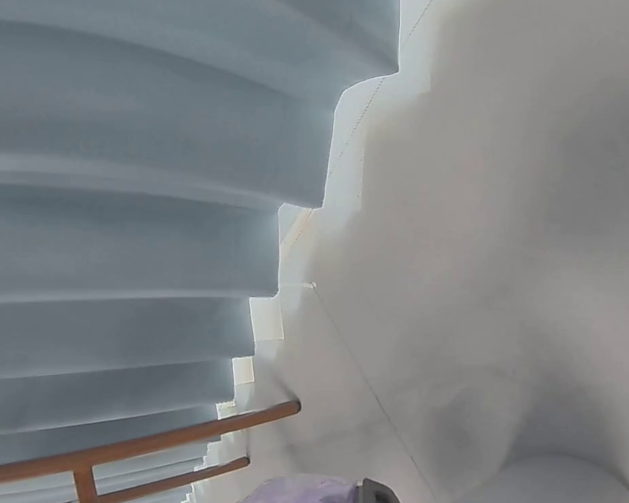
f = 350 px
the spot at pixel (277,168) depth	49.3 cm
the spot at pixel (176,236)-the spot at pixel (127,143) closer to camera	The spot at pixel (127,143)
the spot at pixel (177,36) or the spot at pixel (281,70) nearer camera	The spot at pixel (177,36)
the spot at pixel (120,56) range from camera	36.8 cm
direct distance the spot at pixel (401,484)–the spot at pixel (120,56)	64.9 cm
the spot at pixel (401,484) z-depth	41.1 cm
